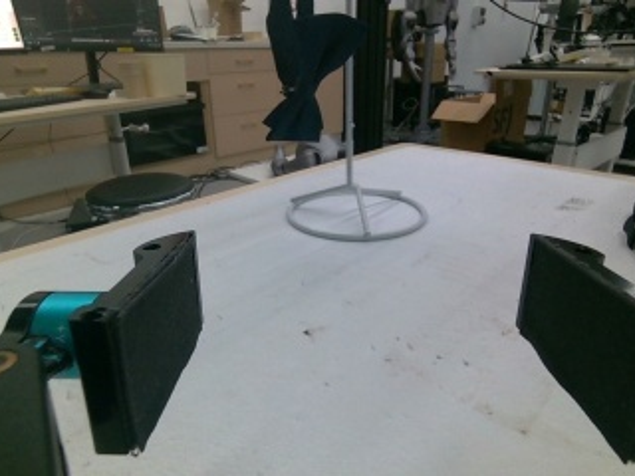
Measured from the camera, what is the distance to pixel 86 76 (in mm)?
2262

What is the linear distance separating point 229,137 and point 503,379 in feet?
9.707

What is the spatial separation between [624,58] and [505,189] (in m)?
1.560

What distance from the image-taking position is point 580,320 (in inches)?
3.16

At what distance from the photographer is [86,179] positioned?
6.087 feet

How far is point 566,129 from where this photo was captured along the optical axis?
1840mm

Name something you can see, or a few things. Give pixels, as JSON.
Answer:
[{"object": "hanging tie", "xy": [308, 60]}]

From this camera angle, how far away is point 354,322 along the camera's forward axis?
0.860 feet

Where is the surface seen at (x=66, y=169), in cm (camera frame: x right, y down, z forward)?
(-103.5, -28.2, 176.7)

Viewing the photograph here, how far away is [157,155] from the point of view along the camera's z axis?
8.998ft

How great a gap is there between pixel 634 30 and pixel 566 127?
404mm

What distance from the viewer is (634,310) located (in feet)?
0.220

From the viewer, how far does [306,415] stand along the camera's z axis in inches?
7.71

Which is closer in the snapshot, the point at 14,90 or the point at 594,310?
the point at 594,310

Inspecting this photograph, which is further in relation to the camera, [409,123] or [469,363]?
[409,123]

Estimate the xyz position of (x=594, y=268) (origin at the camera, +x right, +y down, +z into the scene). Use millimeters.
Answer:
(51, 6, 79)

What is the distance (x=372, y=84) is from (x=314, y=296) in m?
1.368

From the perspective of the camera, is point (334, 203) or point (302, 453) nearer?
point (302, 453)
